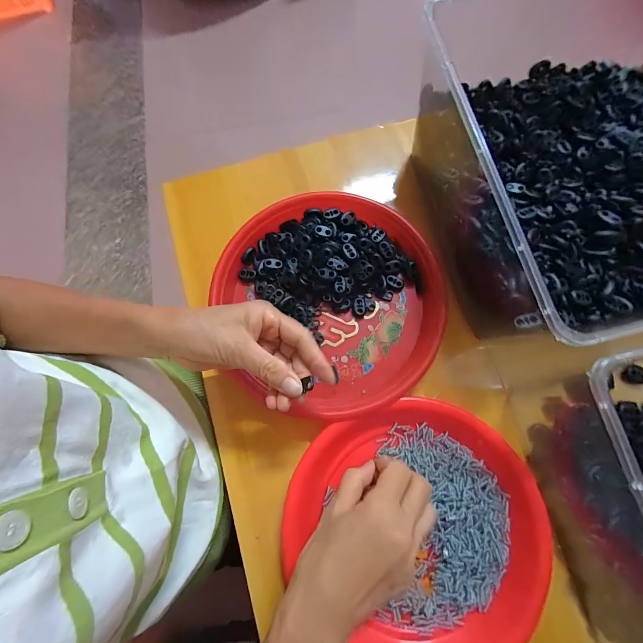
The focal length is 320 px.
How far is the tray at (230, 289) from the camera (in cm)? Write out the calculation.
Opposite edges: (262, 210), (412, 389)
True span ≈ 25.0 cm
Span in the image = √((412 − 262)² + (389 − 210)²) = 234 px
Distance from the camera = focal length × true span ÷ span in the image = 320 × 25.0 ÷ 234 = 34.2 cm
